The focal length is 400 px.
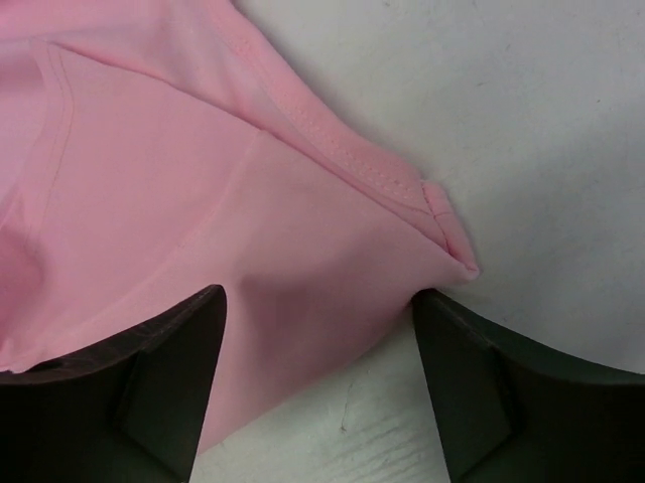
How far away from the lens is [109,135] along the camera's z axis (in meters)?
0.195

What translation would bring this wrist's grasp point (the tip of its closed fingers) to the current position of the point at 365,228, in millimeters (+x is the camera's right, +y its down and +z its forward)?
(20, -23, 6)

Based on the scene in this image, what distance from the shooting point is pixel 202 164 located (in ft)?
0.585

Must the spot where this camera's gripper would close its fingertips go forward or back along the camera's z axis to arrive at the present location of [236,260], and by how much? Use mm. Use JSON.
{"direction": "forward", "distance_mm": 23}

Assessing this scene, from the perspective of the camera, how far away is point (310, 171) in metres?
0.162

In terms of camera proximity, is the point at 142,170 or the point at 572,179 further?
the point at 142,170

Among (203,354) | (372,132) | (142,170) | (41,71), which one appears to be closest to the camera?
(203,354)

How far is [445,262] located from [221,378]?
0.108 meters

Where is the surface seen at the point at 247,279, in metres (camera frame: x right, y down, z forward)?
(-0.031, 0.017, 0.170)

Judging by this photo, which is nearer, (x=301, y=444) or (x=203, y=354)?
(x=203, y=354)

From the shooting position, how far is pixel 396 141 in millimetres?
152

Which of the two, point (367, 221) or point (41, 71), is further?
point (41, 71)

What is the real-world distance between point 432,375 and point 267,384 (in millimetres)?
74

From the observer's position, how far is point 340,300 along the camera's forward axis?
0.158 m

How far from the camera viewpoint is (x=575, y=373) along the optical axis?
0.216ft

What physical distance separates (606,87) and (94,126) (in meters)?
0.220

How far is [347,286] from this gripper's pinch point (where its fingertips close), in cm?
1.5

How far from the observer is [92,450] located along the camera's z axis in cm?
6.6

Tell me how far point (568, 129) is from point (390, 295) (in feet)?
0.278

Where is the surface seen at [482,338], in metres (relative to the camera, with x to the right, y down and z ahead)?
(0.037, 0.023, 0.091)

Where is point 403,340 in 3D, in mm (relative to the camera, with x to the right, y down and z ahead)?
(32, 38, 151)

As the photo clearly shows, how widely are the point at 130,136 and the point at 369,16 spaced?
123mm

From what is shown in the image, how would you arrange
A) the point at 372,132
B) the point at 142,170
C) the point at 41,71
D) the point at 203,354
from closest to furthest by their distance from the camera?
1. the point at 203,354
2. the point at 372,132
3. the point at 142,170
4. the point at 41,71

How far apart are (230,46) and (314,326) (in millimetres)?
127

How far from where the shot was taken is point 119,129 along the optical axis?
193mm

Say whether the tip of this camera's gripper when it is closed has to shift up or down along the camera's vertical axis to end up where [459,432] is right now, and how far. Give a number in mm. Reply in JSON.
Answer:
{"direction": "down", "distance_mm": 30}

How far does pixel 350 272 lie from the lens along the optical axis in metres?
0.157
